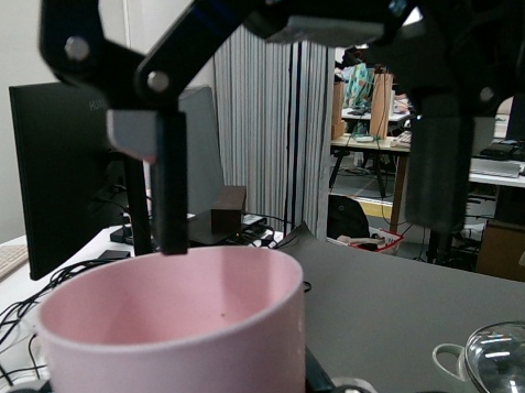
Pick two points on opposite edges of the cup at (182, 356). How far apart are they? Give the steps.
Real span ≈ 6.2 cm
Edge pixels: (45, 356), (304, 356)
Span in pixels = 304 - 45 = 259 px
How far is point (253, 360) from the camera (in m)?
0.092
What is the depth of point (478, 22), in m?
0.146
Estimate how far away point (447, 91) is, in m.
0.154
